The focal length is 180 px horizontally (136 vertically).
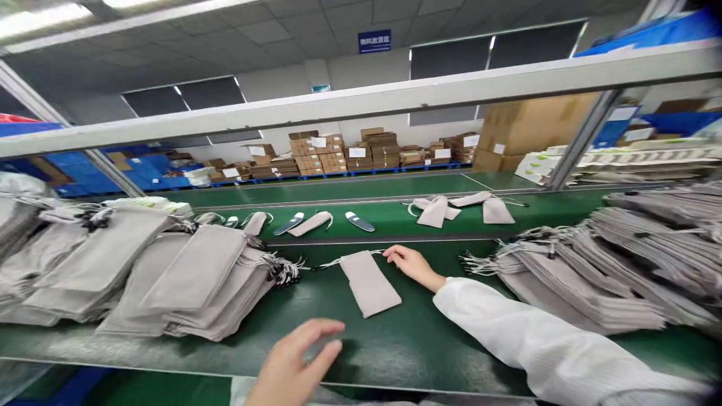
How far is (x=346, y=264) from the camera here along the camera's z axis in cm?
47.5

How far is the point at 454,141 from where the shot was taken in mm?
4045

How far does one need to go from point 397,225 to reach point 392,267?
212 millimetres

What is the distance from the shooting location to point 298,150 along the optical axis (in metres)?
3.399

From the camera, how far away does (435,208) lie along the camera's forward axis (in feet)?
2.162

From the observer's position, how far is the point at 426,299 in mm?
360

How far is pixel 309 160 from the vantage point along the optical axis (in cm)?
351.2

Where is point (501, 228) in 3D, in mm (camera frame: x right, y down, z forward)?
(477, 106, 589)

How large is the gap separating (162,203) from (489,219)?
1.462m

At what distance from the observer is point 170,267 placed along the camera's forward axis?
32.0 centimetres

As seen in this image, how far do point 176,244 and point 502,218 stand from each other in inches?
35.09

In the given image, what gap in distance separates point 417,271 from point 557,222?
0.616 m

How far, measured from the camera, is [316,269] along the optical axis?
474mm

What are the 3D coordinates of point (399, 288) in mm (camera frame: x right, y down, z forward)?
(93, 244, 389)

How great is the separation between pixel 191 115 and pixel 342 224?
0.543m

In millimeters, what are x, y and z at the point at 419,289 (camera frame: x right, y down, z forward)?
(133, 242, 379)

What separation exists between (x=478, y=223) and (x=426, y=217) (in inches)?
7.12

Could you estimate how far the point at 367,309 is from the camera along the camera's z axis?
13.83 inches
